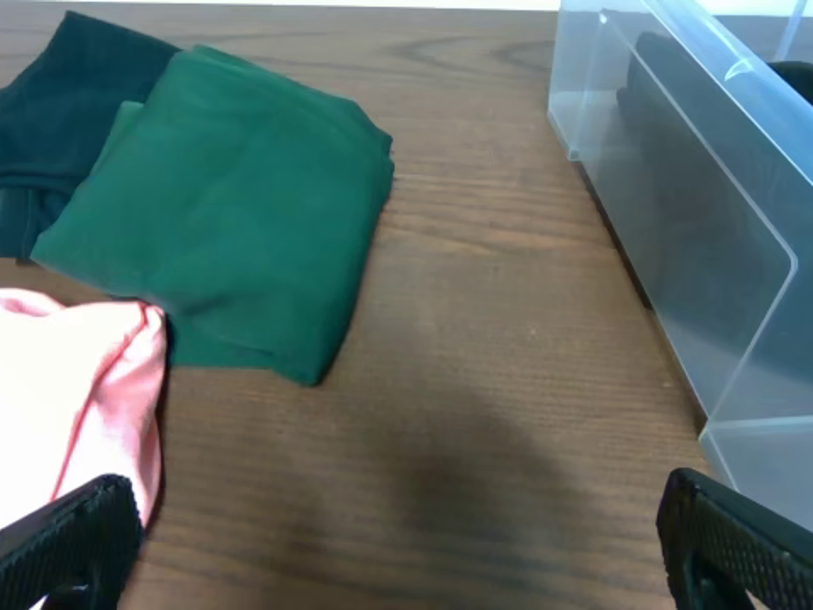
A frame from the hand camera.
Do you know how wide the dark green cloth at [217, 221] is? Give it in cm. Leave out the unit.
12.4
